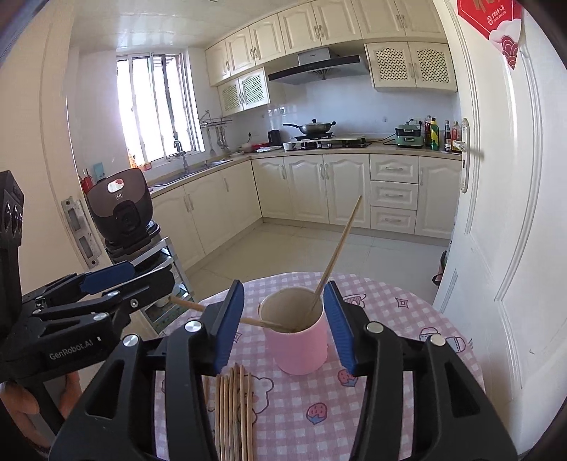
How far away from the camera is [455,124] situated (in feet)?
3.742

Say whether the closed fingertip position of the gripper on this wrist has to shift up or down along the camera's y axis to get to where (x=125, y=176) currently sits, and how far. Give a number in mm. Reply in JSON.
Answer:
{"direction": "up", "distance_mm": 250}

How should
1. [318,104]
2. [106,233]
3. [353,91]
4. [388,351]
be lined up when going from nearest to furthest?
[388,351] → [106,233] → [353,91] → [318,104]

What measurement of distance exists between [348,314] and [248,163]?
7.305 feet

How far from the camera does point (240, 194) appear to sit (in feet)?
6.953

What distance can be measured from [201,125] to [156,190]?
4.040 ft

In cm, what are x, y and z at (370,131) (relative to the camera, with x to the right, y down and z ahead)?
(87.4, -98.8, 189.2)

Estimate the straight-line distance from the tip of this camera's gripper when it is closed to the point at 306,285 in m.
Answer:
0.315

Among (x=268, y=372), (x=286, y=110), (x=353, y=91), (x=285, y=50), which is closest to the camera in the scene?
(x=268, y=372)

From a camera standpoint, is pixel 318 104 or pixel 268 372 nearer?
pixel 268 372

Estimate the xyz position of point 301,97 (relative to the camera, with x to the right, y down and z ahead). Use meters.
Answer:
(0.204, -1.472, 2.091)

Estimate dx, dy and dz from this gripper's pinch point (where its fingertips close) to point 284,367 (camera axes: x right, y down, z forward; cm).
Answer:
(0.1, 15.3, 13.2)

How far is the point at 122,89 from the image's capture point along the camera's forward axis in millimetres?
1378

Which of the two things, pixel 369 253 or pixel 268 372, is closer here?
pixel 268 372

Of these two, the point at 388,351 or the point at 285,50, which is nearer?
the point at 388,351

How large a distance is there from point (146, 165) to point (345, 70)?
2.078 meters

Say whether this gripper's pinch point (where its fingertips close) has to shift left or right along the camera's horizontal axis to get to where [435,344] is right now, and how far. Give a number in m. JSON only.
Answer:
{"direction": "right", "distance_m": 0.057}

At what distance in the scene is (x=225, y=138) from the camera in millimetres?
2523

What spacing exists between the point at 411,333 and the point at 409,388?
98 mm

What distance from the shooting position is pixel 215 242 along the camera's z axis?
193.5 cm

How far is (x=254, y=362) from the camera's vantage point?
288mm

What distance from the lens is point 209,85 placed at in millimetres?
2147

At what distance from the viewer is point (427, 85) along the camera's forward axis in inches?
46.30

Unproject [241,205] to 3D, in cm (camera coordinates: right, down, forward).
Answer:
(-41.3, -24.9, 215.3)

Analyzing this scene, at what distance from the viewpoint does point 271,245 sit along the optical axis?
2.011 metres

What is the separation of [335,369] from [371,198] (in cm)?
165.9

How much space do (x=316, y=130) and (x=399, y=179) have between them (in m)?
0.899
